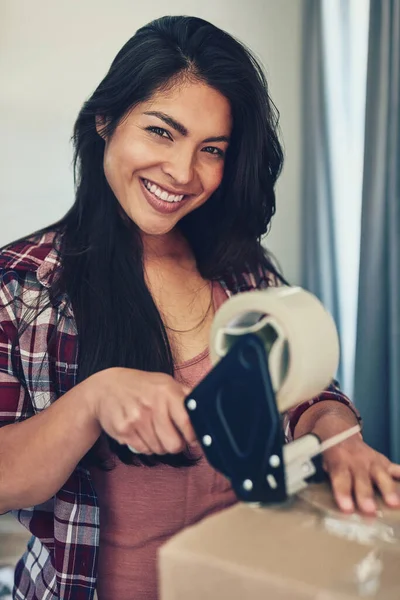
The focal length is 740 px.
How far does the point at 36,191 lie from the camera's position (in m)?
2.61

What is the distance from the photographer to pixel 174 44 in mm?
1121

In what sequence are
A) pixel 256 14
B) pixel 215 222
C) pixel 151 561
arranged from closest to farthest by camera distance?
pixel 151 561 < pixel 215 222 < pixel 256 14

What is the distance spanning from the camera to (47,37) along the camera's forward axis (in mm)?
2559

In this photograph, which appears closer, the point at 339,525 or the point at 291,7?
the point at 339,525

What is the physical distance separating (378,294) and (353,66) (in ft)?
2.53

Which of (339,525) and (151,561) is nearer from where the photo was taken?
(339,525)

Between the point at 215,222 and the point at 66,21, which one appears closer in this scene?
the point at 215,222

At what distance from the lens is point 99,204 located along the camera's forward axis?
4.01 ft

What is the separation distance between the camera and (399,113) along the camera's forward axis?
85.4 inches

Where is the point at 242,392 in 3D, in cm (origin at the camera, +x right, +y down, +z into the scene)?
(3, 8, 61)

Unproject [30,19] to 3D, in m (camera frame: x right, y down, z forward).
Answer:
(-0.58, -0.96, 2.53)

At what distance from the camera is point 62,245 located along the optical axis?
45.3 inches

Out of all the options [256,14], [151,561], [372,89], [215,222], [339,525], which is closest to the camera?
[339,525]

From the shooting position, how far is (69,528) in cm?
103

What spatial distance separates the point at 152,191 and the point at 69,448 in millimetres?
430

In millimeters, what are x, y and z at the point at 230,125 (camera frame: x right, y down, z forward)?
(47, -268, 1144)

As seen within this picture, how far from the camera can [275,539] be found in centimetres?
60

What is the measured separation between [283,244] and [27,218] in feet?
3.16

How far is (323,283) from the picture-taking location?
2.64 m

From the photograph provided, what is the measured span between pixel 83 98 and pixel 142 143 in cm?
165

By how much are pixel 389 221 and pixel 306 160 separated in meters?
0.64

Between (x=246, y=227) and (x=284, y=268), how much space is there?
61.7 inches
